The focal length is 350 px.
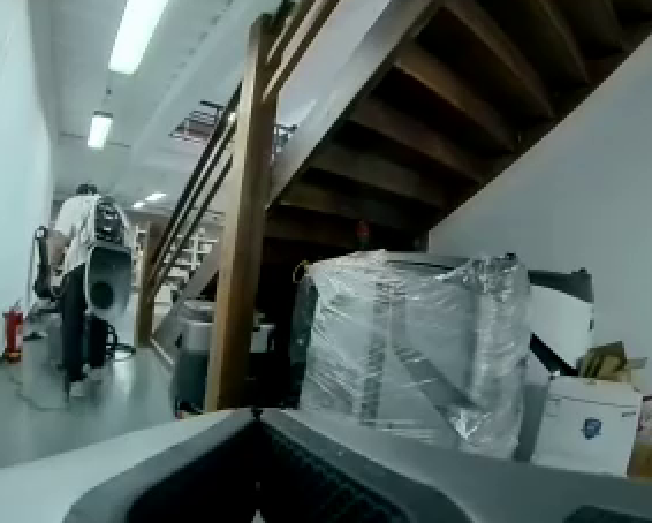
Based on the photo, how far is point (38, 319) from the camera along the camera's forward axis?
11.971ft

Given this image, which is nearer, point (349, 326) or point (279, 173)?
point (349, 326)

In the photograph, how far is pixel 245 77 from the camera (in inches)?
76.98

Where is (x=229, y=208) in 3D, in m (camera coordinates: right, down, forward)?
(-0.544, -0.303, 1.912)

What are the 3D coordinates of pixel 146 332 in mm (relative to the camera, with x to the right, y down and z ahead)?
(-2050, 859, 3661)

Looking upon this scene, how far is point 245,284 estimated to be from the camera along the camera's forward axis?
6.197 feet

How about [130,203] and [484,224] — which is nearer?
[484,224]

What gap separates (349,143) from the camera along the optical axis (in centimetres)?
191.9

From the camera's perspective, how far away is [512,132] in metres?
2.190

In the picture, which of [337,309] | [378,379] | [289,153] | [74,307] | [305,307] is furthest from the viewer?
[74,307]

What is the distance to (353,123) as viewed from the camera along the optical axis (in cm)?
177.2

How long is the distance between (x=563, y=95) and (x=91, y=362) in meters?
3.970

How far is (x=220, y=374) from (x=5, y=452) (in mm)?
1264

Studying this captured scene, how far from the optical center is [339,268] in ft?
4.683

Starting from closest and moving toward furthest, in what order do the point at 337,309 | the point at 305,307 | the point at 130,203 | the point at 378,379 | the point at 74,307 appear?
the point at 378,379 < the point at 337,309 < the point at 305,307 < the point at 74,307 < the point at 130,203

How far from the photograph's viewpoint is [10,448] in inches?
50.22

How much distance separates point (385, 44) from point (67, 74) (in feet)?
11.212

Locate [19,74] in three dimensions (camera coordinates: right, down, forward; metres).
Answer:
(-1.975, -1.255, 1.574)

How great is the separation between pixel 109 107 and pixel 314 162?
11.356 feet

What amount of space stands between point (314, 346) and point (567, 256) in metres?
1.639

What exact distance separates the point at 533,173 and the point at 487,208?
397mm

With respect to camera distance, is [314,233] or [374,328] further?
[314,233]

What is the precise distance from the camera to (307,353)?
4.848 feet
